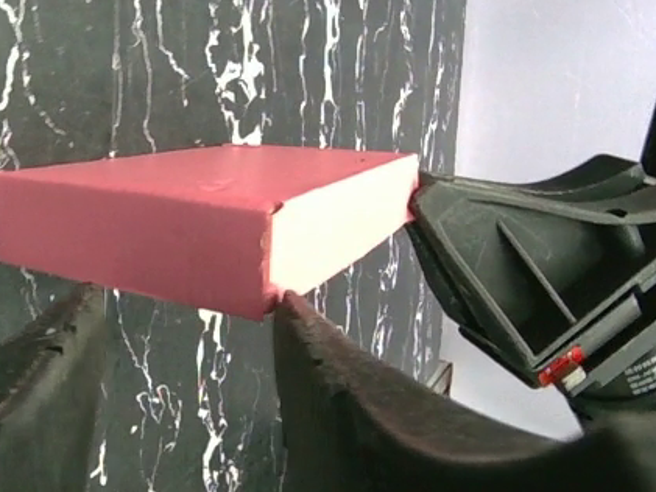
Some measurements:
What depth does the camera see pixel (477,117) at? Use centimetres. 78.4 cm
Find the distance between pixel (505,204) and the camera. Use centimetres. 26.1 cm
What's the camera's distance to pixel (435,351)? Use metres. 0.781 m
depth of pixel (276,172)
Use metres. 0.188 m
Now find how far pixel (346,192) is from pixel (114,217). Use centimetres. 6.2 cm
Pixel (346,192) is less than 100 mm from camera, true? nope
